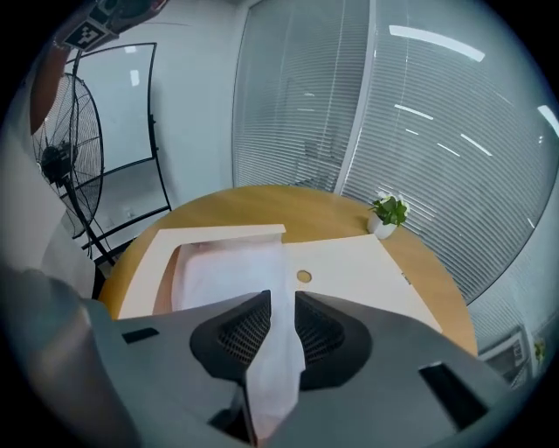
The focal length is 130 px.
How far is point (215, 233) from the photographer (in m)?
0.207

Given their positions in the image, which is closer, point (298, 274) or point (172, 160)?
point (298, 274)

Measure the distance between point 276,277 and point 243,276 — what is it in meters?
0.056

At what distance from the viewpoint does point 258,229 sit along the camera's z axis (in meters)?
0.229

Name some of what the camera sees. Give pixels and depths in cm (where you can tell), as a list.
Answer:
- envelope [367,272]: 24.4 cm
- sheet [275,351]

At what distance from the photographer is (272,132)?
0.838m

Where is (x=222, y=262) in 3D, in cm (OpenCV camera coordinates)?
(-10.5, 7.1, 22.0)

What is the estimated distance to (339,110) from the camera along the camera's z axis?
51.7 centimetres

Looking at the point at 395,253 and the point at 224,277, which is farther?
the point at 395,253

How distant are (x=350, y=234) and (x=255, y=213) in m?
0.280

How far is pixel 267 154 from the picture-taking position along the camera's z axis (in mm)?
937

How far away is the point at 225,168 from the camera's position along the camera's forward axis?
1.381m

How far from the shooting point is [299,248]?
0.898ft

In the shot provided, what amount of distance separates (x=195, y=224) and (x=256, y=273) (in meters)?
0.216

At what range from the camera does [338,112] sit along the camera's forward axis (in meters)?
0.524

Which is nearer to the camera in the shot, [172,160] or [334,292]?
[334,292]

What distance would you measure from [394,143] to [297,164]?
55.0cm

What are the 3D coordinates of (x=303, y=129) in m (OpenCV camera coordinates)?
(0.134, -0.558, 0.687)
